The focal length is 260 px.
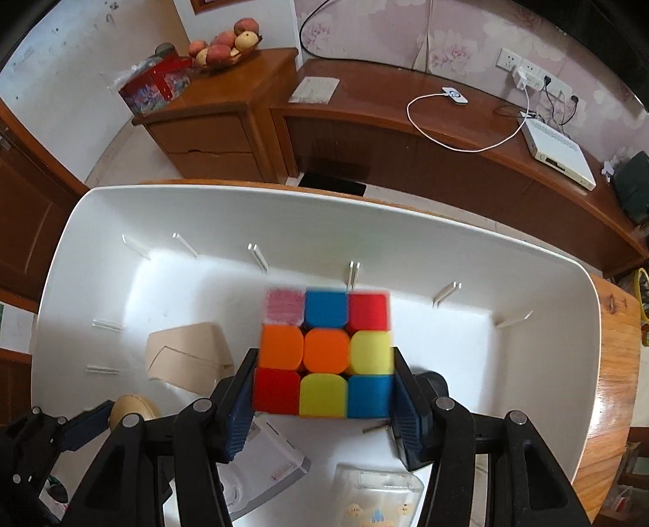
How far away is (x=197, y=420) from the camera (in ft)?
0.205

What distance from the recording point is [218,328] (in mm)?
157

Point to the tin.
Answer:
[131, 410]

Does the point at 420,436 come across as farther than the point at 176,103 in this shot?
No

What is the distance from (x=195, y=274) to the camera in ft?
0.572

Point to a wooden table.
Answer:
(615,368)

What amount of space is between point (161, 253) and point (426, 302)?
0.660 ft

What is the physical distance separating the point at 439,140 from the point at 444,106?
0.168 m

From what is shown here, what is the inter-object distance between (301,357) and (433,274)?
78 mm

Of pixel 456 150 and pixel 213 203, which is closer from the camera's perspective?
pixel 213 203

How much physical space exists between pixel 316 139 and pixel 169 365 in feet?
2.642

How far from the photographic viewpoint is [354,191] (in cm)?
94.3

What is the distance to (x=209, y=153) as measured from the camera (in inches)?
30.37

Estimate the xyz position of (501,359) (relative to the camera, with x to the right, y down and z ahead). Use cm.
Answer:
(11.9, 6.1, 13.5)

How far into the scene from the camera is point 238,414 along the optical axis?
7.4 cm

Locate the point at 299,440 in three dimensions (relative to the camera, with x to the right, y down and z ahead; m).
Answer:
(-0.016, 0.108, 0.131)

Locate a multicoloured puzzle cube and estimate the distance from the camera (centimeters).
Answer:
(324, 353), 10.0 centimeters

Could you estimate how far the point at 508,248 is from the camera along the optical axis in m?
0.087

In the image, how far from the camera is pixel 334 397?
91mm

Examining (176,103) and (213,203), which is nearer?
(213,203)
